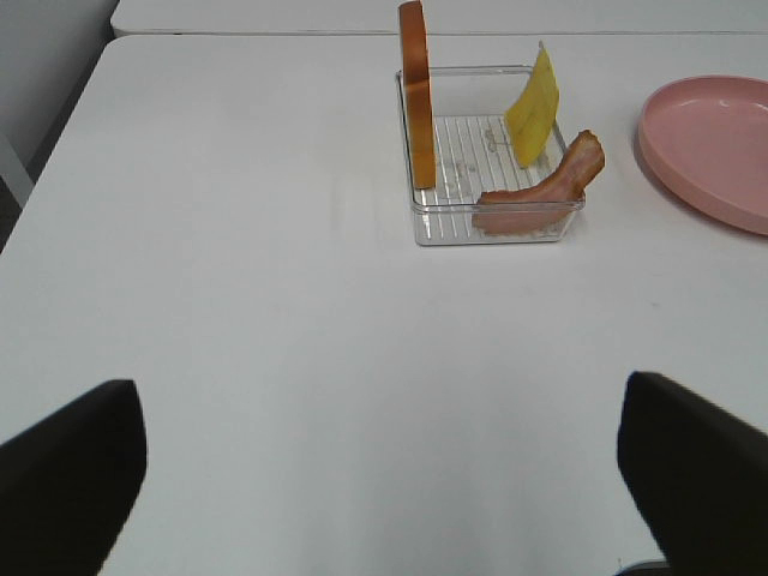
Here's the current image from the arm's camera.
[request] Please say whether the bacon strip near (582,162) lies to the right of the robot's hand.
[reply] Yes.
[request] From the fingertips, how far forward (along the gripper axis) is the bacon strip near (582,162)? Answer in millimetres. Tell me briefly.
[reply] The gripper's remaining advance to be level with the bacon strip near (582,162) is 344 millimeters.
